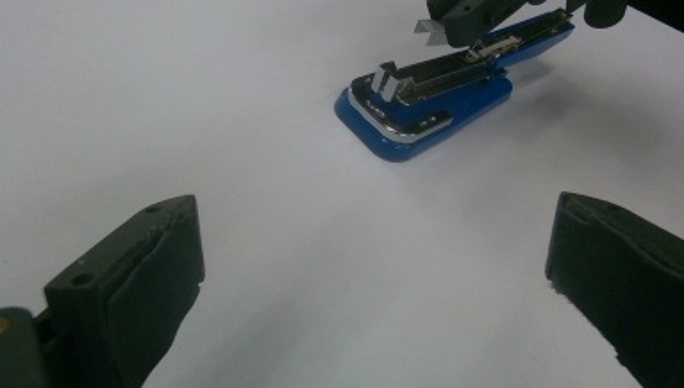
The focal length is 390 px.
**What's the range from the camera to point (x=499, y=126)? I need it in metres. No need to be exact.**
0.26 m.

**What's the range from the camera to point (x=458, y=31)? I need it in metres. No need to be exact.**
0.19 m.

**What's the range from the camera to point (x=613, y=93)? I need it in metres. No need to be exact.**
0.33 m.

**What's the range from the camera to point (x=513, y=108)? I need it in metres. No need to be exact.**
0.28 m.

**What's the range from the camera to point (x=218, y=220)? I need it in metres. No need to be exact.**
0.17 m.

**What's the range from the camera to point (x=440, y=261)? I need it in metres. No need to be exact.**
0.18 m.

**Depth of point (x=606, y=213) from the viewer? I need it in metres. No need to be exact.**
0.08 m.

